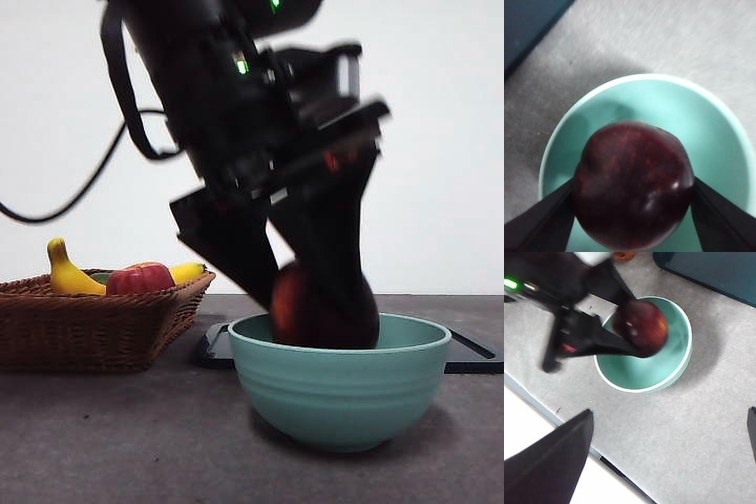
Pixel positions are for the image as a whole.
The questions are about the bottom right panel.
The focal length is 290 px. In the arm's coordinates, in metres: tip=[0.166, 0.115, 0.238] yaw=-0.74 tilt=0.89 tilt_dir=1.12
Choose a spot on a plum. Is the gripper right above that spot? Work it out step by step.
Plum: at (641, 327)
Where the gripper would land: (737, 464)
Gap right in the image: about -0.068 m
Gap up in the image: about 0.116 m
Image right, in the arm's axes = (cos(yaw), sin(yaw)) = (cos(-0.74), sin(-0.74)) = (0.738, -0.674)
Image up, in the arm's axes = (-sin(yaw), cos(yaw)) = (0.674, 0.738)
Move = gap right * image right + gap up * image up = -0.068 * (0.738, -0.674) + 0.116 * (0.674, 0.738) = (0.028, 0.131) m
New position = tip + move = (0.166, 0.115) + (0.028, 0.131) = (0.194, 0.246) m
Distance to move = sqrt(0.028^2 + 0.131^2) = 0.134 m
Lined up (within 0.02 m)? 0.134 >= 0.02, so no
